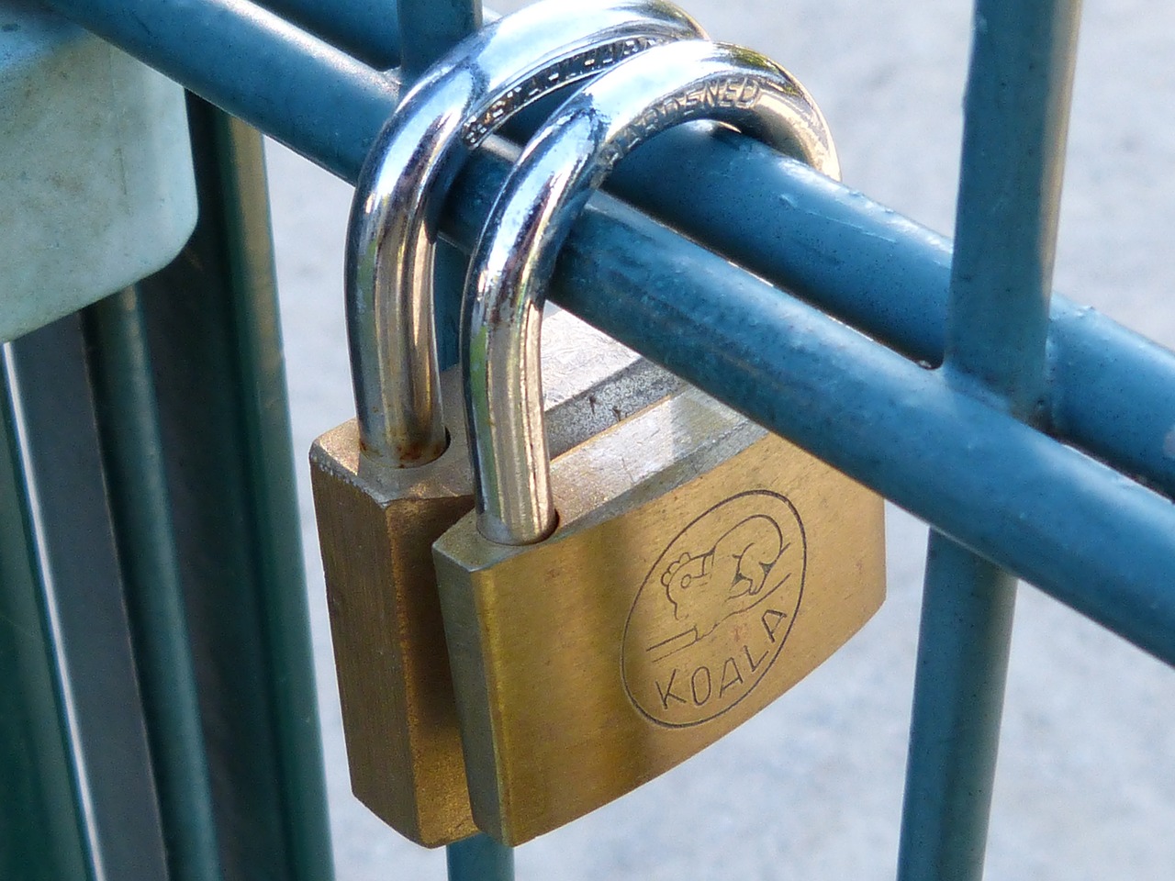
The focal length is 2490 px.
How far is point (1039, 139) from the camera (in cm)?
16.9
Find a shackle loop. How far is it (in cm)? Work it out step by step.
Pixel: (550, 223)
Edges: (479, 529), (712, 44)
Apparent size = √((712 − 479)² + (529 − 44)²) = 538 px
Physical size ≈ 4.3 cm
Distance from the camera = focal length × physical size / apparent size = 2490 × 4.3 / 538 = 19.9 cm
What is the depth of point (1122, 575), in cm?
16.4
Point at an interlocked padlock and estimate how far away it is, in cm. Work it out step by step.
Pixel: (633, 506)
Edges: (609, 799), (663, 47)
Apparent size = √((663 − 609)² + (799 − 47)²) = 754 px
Physical size ≈ 6.9 cm
Distance from the camera = focal length × physical size / apparent size = 2490 × 6.9 / 754 = 22.8 cm
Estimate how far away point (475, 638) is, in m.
0.223
